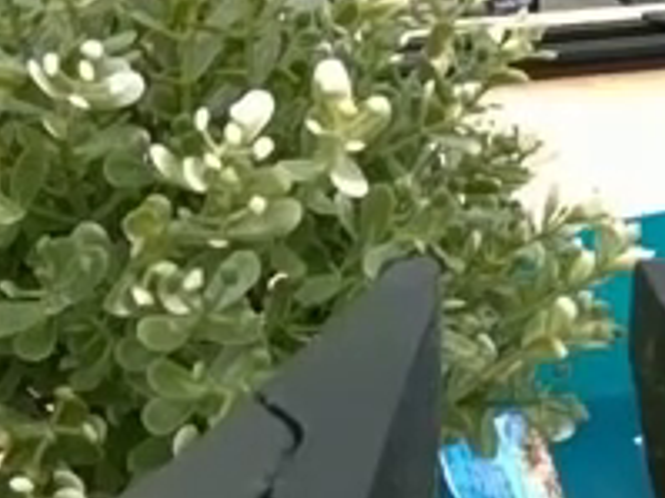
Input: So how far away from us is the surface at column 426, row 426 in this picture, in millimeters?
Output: It's about 88 mm away.
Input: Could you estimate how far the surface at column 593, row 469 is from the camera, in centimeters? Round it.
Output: The surface at column 593, row 469 sits about 37 cm away.
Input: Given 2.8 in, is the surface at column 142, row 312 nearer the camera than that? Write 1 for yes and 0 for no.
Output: 0
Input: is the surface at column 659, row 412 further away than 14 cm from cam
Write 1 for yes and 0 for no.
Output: 0
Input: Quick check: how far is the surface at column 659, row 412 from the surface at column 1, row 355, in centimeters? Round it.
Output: That's roughly 11 cm.
